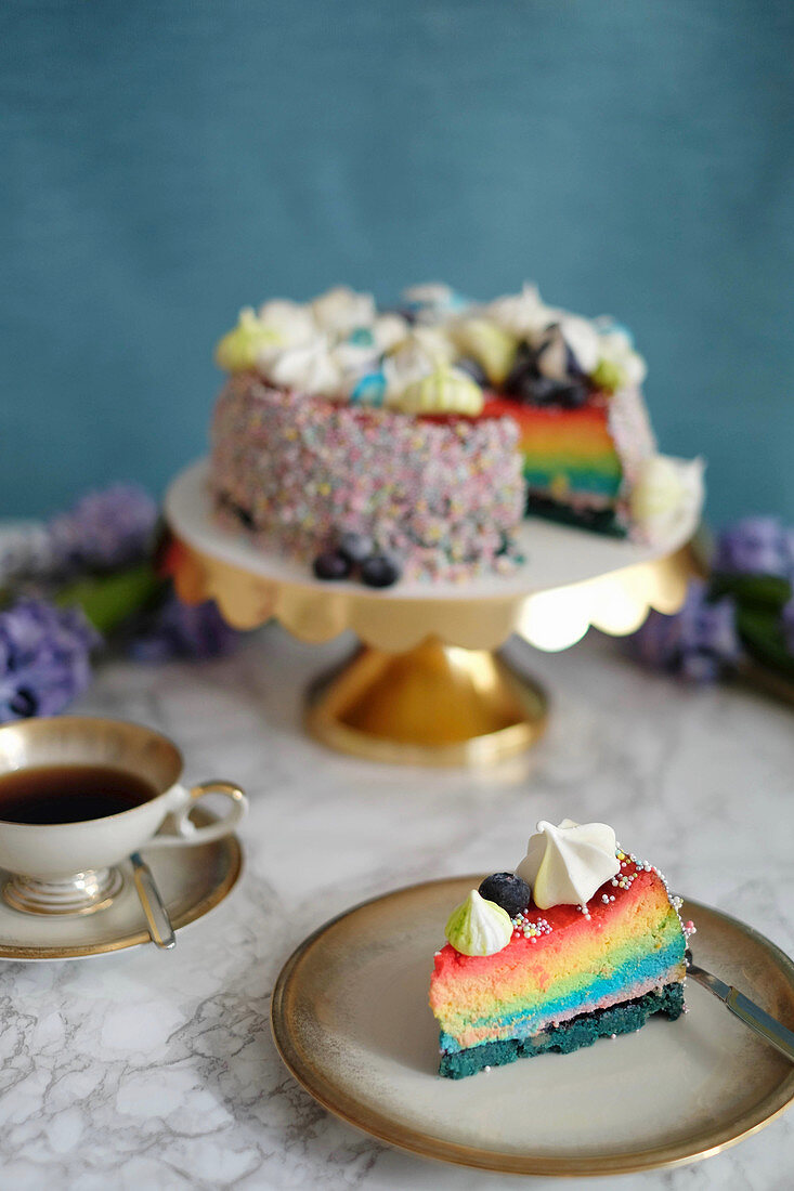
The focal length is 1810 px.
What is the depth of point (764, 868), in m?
0.797
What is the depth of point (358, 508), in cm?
83.9
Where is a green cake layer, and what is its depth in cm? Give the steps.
Position in the image: (568, 1033)
Edge pixels: (439, 1071), (682, 999)
Size in the image = sqrt((682 - 439)^2 + (1071 - 999)^2) = 253 px
Real size ≈ 9.5 cm
Depth = focal length * real size / size in the image = 1810 * 9.5 / 253 = 68.0 cm
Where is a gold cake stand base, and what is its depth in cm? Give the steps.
Position in the image: (428, 706)
Edge pixels: (309, 704), (545, 709)
Size in the image = sqrt((545 - 309)^2 + (709 - 704)^2) = 236 px
Real size ≈ 11.9 cm
Depth = focal length * real size / size in the image = 1810 * 11.9 / 236 = 91.3 cm
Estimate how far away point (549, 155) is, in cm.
109.6
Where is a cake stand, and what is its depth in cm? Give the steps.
Position in the image: (429, 628)
Edge pixels: (179, 592), (676, 610)
Size in the image = sqrt((676 - 179)^2 + (610 - 592)^2) = 497 px
Real size ≈ 23.9 cm
Depth = focal length * real size / size in the image = 1810 * 23.9 / 497 = 87.0 cm
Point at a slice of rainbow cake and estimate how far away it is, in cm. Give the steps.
Position in the image: (557, 953)
Edge pixels: (440, 1036), (662, 879)
Size in the image = sqrt((662 - 440)^2 + (1036 - 879)^2) = 272 px
Real size ≈ 10.1 cm
Depth = focal length * real size / size in the image = 1810 * 10.1 / 272 = 67.2 cm
